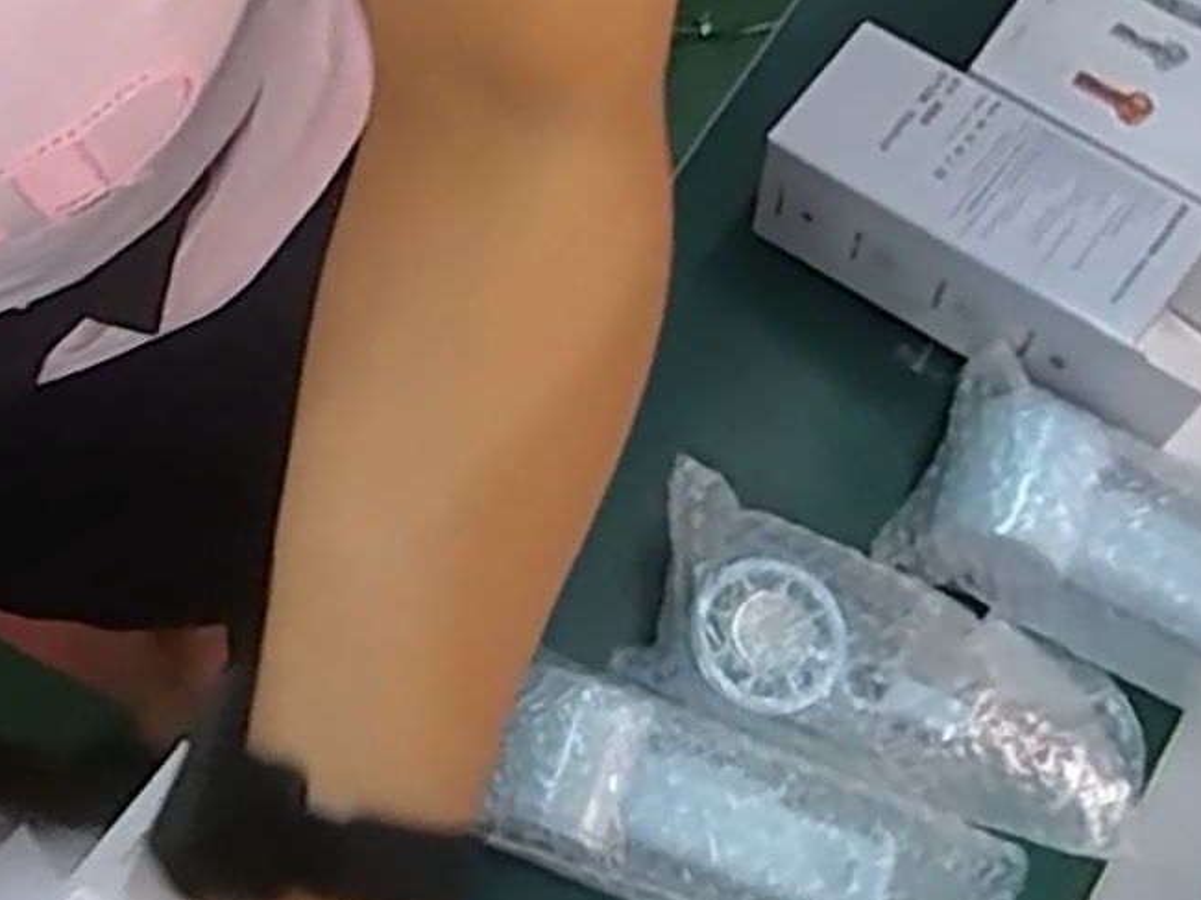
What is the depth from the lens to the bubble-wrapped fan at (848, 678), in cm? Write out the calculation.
Edges: (670, 565), (1132, 810)
True size parallel to the image plane ≈ 19.8 cm
Size in the image = √((1132 - 670)² + (810 - 565)²) = 523 px
Focal length ≈ 1340 px
Distance = focal length · true size / size in the image = 1340 · 19.8 / 523 = 50.7 cm
